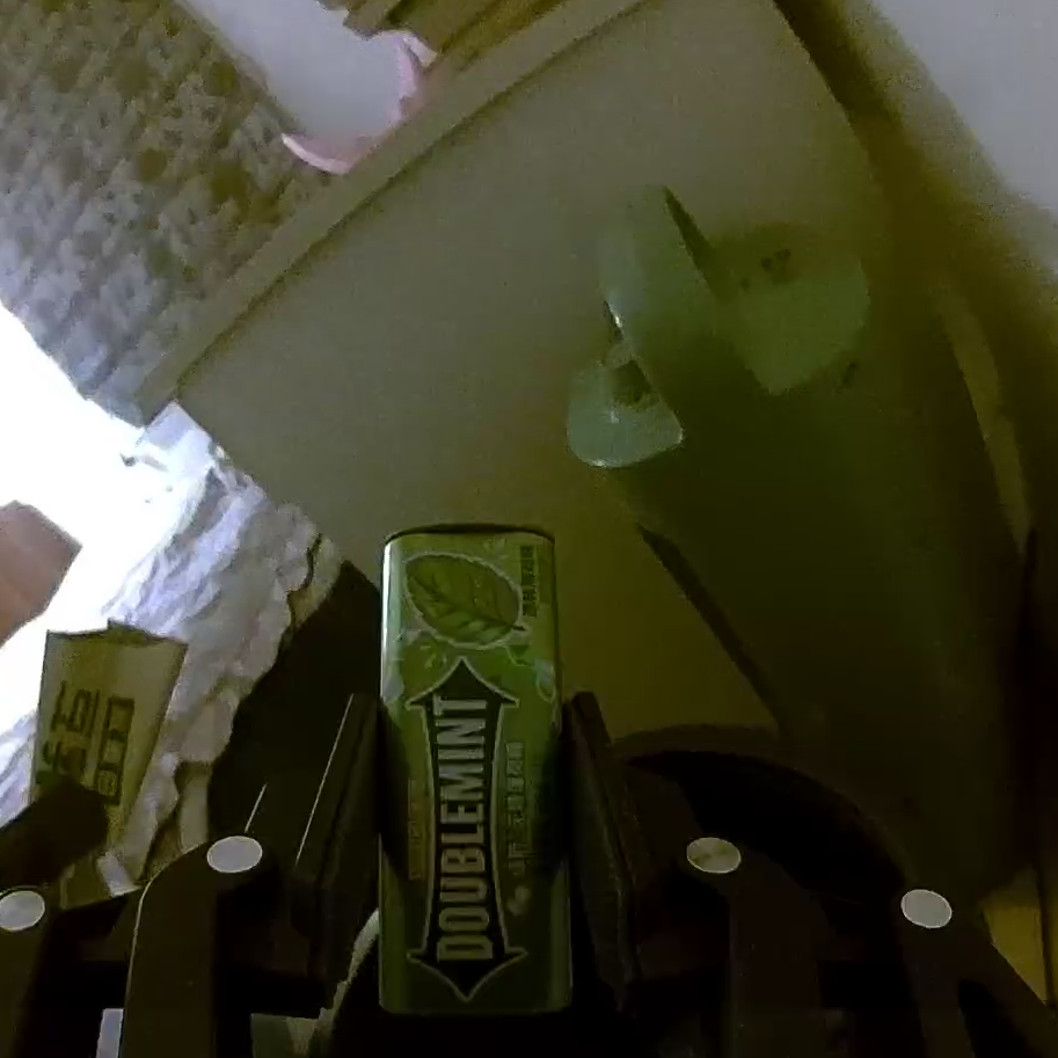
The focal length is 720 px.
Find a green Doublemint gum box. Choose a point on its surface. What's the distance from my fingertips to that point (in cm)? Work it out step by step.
Where the fingertips would meet: pixel (471, 751), depth ~ 12.9 cm
Green Doublemint gum box: pixel (473, 774), depth ~ 10.8 cm
Ahead = object depth - fingertip depth = 10.8 - 12.9 = -2.1 cm
Right of the fingertips ~ 0.0 cm
Down from the fingertips ~ -0.2 cm
Distance = sqrt(ahead**2 + right**2 + down**2) = sqrt((-2.1)**2 + 0.0**2 + (-0.2)**2) = 2.1 cm
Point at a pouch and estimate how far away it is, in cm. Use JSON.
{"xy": [106, 716], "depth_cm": 20.3}
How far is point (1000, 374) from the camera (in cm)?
38.8
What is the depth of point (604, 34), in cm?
35.2
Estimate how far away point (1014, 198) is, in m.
0.23
